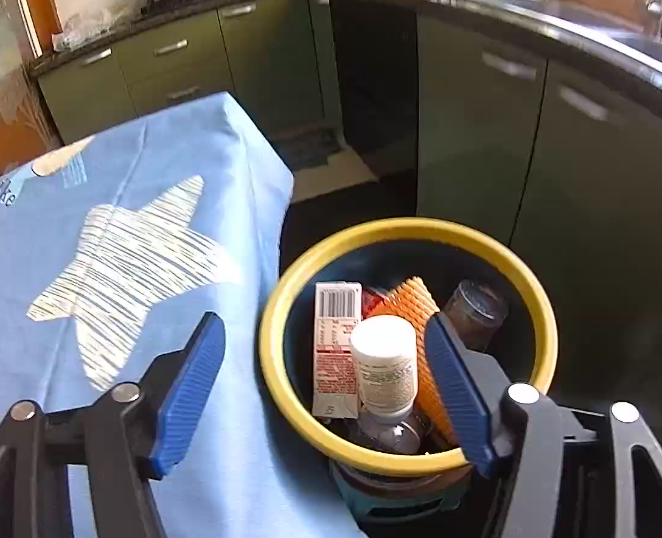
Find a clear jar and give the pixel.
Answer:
[474,309]

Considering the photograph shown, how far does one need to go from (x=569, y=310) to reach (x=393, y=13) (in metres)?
0.808

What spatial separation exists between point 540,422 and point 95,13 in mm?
2108

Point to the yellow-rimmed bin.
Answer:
[410, 345]

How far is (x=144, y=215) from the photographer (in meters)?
0.333

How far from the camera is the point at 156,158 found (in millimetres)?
405

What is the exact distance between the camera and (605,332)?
51.8 cm

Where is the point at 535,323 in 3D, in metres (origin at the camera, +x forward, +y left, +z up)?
(0.270, -0.165, -0.048)

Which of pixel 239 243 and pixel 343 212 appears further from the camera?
pixel 343 212

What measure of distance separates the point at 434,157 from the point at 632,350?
2.206ft

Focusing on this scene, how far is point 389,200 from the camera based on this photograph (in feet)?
4.501

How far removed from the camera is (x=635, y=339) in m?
0.448

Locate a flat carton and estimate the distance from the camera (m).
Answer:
(337, 339), 0.301 m

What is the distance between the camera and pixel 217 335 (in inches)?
4.41

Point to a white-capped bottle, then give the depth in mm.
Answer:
(384, 364), 247 mm

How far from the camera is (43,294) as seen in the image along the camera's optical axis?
0.273 metres

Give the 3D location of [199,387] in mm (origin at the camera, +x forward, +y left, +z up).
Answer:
(94, 35, -33)

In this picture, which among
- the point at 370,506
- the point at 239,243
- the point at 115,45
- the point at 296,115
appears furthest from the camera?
the point at 296,115

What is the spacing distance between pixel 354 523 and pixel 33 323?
0.304m

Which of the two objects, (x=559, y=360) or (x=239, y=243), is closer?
(x=239, y=243)

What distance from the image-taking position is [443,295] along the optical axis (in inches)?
15.03
